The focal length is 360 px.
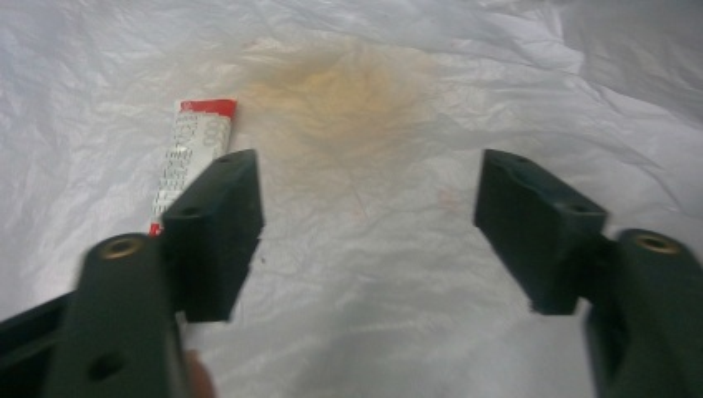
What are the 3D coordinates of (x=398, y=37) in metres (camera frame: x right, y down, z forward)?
(0.033, -0.113, 0.250)

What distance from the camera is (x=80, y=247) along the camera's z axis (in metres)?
0.151

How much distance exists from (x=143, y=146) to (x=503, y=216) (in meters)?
0.173

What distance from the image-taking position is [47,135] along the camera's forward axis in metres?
0.181

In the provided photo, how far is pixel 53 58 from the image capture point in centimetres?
21.1

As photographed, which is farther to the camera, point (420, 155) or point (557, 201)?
point (420, 155)

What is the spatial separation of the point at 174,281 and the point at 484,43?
25.0 cm

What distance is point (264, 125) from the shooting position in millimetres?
196

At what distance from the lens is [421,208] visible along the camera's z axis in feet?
0.580

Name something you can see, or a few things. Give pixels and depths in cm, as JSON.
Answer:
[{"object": "red-and-white tube", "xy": [194, 153], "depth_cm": 17.8}]

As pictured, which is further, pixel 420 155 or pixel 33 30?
pixel 33 30

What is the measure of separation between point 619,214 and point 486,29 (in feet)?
0.514

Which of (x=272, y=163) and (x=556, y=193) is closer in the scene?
(x=556, y=193)

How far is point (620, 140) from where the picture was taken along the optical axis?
21.3cm

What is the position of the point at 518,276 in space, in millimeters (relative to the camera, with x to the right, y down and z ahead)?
(42, 19, 90)

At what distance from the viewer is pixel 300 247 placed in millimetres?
159

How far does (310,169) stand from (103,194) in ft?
0.317

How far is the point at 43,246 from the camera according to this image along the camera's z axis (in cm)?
15.0
